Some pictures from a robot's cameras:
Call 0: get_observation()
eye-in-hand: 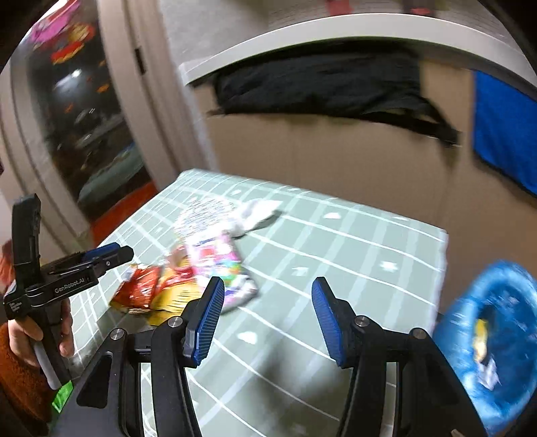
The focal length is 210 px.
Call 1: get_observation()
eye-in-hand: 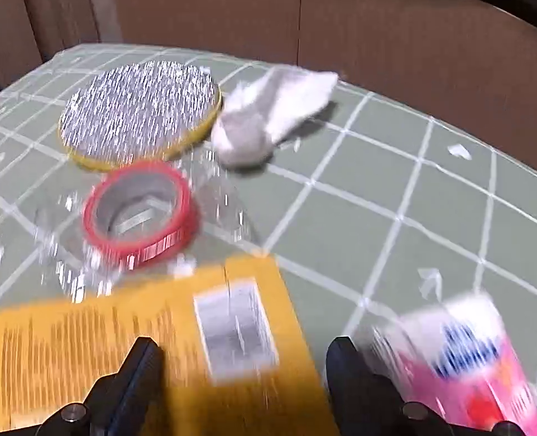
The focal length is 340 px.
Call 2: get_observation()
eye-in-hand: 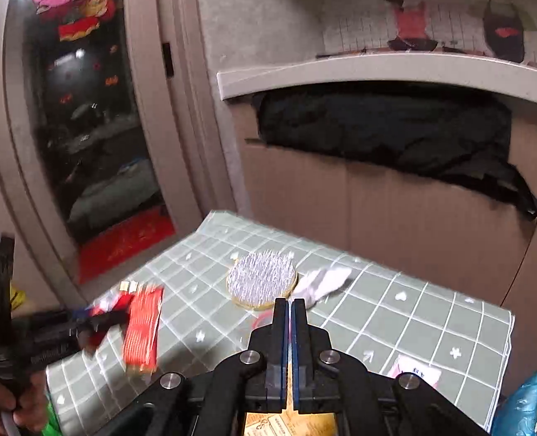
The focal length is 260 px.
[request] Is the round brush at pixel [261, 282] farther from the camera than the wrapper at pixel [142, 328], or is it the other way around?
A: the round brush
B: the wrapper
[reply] A
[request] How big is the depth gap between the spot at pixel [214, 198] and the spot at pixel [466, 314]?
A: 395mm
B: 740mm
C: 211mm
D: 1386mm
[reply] B
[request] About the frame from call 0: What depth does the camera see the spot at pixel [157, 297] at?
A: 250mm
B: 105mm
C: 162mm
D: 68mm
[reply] A
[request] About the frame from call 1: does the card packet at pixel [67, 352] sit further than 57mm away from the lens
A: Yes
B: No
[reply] A
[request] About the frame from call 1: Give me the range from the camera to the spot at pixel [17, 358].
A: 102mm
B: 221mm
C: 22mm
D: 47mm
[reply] A
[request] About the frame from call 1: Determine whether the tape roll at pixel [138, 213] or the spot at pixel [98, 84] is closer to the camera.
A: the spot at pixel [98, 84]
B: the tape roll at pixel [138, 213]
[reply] B
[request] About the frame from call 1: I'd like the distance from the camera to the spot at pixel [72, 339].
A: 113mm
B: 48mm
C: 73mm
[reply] A
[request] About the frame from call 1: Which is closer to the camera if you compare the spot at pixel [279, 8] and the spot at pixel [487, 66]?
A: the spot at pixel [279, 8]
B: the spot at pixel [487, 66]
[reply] B
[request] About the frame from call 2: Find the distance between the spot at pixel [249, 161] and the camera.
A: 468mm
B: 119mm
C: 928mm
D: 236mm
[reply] C
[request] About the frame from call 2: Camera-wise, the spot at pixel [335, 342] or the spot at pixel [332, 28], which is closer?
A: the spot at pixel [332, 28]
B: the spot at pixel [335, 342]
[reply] B
